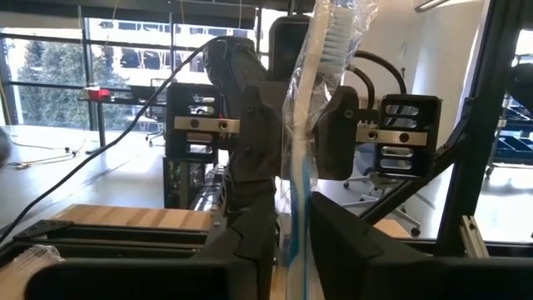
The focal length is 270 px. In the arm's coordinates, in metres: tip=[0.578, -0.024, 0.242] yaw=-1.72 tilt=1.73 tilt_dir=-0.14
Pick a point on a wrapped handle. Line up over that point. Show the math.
Wrapped handle: pixel (297, 207)
Going straight down, the gripper lands at: (293, 199)
Gap right in the image ≈ 0.002 m
Gap up in the image ≈ -0.005 m
Image right, in the arm's axes = (cos(yaw), sin(yaw)) = (cos(-1.72), sin(-1.72)) = (-0.149, -0.989)
Image up, in the arm's axes = (-sin(yaw), cos(yaw)) = (0.989, -0.149)
Move = gap right · image right + gap up · image up = 0.002 · (-0.149, -0.989) + (-0.005) · (0.989, -0.149) = (-0.005, -0.001) m
Target = tip + move = (0.578, -0.024) + (-0.005, -0.001) = (0.573, -0.025) m
Distance to move = √((-0.005)² + (-0.001)²) = 0.005 m
Lined up before the move (within 0.02 m)? 0.005 < 0.02, so yes
